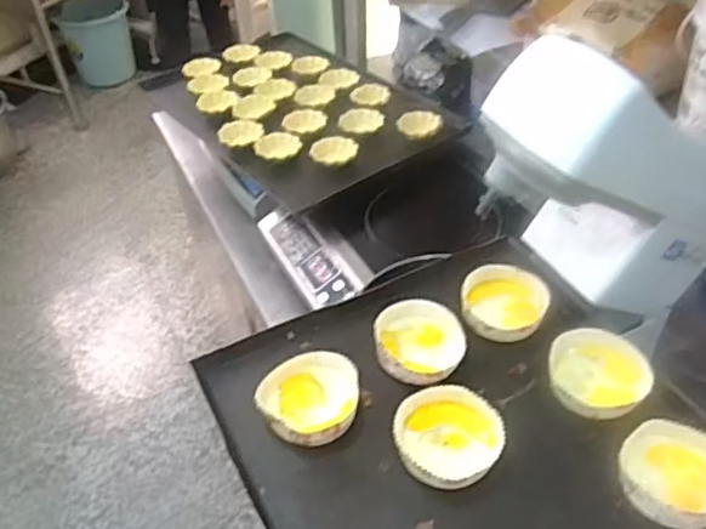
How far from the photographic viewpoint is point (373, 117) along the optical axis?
1.264 metres

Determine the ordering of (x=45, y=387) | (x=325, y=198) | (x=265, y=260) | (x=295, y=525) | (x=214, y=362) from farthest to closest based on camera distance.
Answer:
(x=45, y=387), (x=265, y=260), (x=325, y=198), (x=214, y=362), (x=295, y=525)

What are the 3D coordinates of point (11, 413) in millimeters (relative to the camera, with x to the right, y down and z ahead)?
(-979, 426, 1925)

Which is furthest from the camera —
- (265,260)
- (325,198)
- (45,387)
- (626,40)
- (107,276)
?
(107,276)

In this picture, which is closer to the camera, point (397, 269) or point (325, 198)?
point (397, 269)

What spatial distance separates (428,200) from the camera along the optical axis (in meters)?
1.132

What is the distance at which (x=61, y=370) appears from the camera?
2.039 metres

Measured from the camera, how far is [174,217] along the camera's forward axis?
8.782 feet

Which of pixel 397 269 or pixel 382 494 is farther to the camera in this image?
pixel 397 269

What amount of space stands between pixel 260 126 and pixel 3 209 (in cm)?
181.0

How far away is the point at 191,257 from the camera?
8.006 feet

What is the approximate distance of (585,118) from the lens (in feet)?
1.915

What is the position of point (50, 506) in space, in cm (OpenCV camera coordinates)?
(-78.0, 62.4, 173.0)

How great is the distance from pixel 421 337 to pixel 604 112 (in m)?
0.289

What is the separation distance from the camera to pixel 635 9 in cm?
96.3

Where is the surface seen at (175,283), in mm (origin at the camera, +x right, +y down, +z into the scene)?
(-620, 66, 2341)

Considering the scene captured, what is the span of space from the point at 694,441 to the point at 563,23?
2.149ft

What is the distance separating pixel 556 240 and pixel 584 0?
1.472 feet

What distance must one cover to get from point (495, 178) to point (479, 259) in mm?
161

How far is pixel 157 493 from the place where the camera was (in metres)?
1.763

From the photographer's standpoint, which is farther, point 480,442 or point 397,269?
point 397,269

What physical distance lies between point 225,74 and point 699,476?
1179 millimetres

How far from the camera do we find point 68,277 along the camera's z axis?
239.5 centimetres
